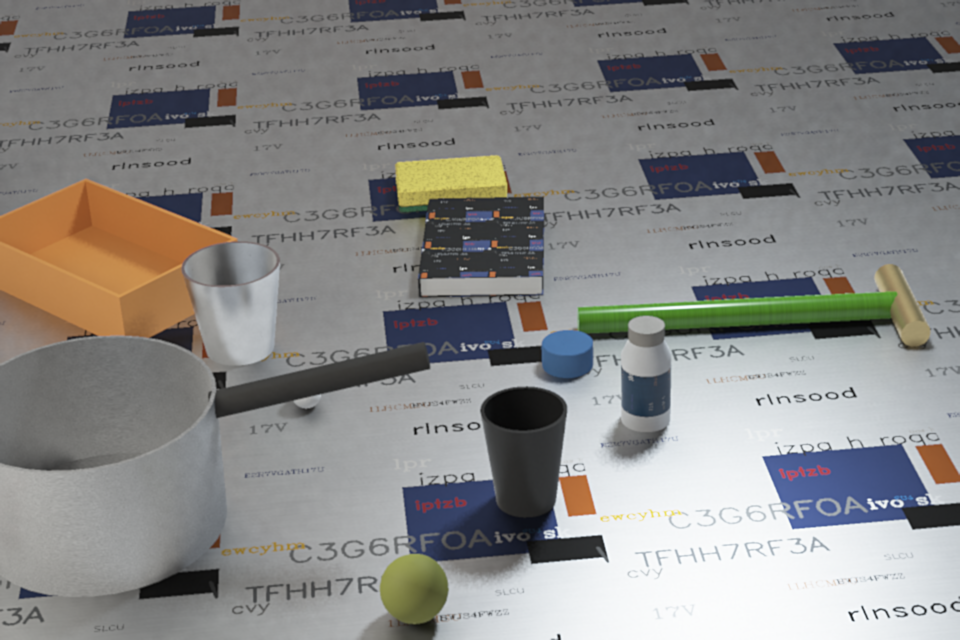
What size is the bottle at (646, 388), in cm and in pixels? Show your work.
Physical size ≈ 9.9 cm
Endpoints: (646, 316), (646, 431)
Apparent size = 431 − 316 = 115 px
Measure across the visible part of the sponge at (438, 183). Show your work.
Physical size ≈ 11.4 cm
Endpoints: (397, 187), (505, 179)
Apparent size = √((505 − 397)² + (187 − 179)²) = 108 px
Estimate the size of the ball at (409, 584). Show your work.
Physical size ≈ 5.0 cm
Endpoints: (389, 564), (438, 613)
Apparent size = √((438 − 389)² + (613 − 564)²) = 69 px
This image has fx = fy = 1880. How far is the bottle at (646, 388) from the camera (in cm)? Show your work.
Depth = focal length × physical size / apparent size = 1880 × 9.9 / 115 = 161.8 cm
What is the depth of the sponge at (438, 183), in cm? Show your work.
Depth = focal length × physical size / apparent size = 1880 × 11.4 / 108 = 198.4 cm
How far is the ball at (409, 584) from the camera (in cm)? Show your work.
Depth = focal length × physical size / apparent size = 1880 × 5.0 / 69 = 136.2 cm
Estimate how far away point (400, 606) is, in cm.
135.2
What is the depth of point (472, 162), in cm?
201.9
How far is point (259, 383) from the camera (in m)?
1.449
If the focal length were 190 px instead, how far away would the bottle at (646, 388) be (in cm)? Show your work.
Depth = focal length × physical size / apparent size = 190 × 9.9 / 115 = 16.4 cm
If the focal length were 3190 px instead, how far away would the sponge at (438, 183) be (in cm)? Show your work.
Depth = focal length × physical size / apparent size = 3190 × 11.4 / 108 = 336.7 cm
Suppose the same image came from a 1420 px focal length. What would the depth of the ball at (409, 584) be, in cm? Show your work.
Depth = focal length × physical size / apparent size = 1420 × 5.0 / 69 = 102.9 cm
